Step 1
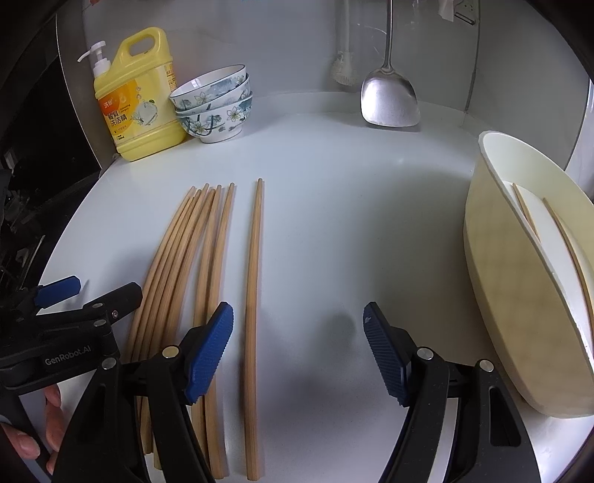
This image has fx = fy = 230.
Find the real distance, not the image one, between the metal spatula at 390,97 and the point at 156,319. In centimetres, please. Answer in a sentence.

The real-world distance between the metal spatula at 390,97 and the point at 156,319 is approximately 37.6 cm.

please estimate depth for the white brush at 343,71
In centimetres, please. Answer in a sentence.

The photo places the white brush at 343,71 at a depth of 27.7 cm.

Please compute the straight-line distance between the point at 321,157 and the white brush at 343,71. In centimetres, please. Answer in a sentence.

The point at 321,157 and the white brush at 343,71 are 19.4 cm apart.

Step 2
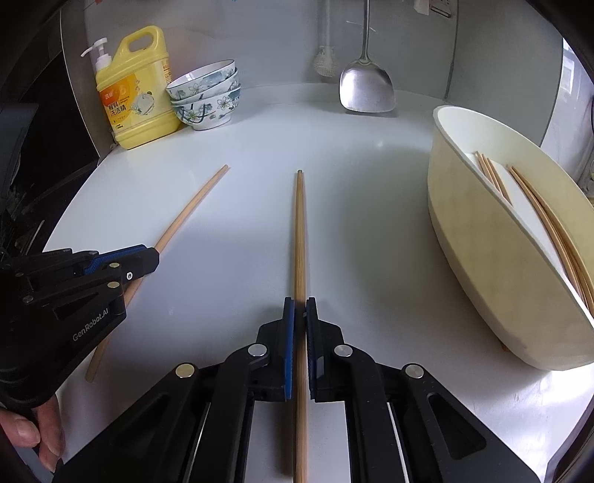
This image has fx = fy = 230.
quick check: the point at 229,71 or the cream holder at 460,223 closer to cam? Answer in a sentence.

Comparing how far the point at 229,71 and the cream holder at 460,223 are from the camera, the nearer is the cream holder at 460,223.

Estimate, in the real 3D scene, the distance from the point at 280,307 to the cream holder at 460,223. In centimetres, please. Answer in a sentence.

Taking depth into account, the point at 280,307 and the cream holder at 460,223 are 11.9 cm apart.

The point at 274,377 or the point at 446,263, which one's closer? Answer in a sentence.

Between the point at 446,263 and the point at 274,377, the lens is nearest to the point at 274,377.

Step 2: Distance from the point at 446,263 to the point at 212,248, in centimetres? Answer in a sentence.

The 3D distance between the point at 212,248 and the point at 446,263 comes to 17.6 cm.

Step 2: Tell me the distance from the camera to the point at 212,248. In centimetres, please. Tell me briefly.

The depth of the point at 212,248 is 16.2 cm.

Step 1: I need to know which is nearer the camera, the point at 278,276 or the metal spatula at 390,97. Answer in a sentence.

Depth-wise, of the point at 278,276 and the metal spatula at 390,97, the nearer is the point at 278,276.

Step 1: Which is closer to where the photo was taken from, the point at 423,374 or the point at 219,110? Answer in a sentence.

When the point at 423,374 and the point at 219,110 are compared by distance to the camera, the closer is the point at 423,374.

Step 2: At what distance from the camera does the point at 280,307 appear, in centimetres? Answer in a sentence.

Along the camera's viewing axis, the point at 280,307 is 13.3 cm out.

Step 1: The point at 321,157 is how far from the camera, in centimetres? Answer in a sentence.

The camera is separated from the point at 321,157 by 24.3 cm.

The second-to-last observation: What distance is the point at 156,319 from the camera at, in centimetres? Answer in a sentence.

From where the picture was taken, the point at 156,319 is about 13.1 cm away.

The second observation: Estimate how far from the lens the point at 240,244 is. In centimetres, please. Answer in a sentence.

Judging by eye, the point at 240,244 is 16.3 cm from the camera.

